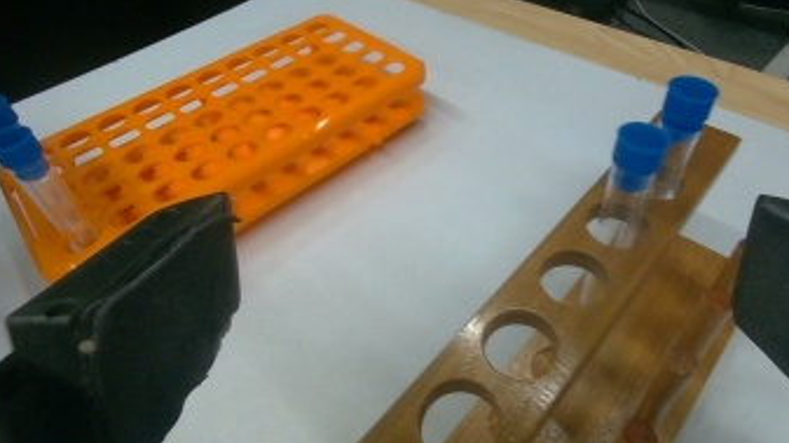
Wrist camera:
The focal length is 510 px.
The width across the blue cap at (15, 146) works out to 1.6 cm.
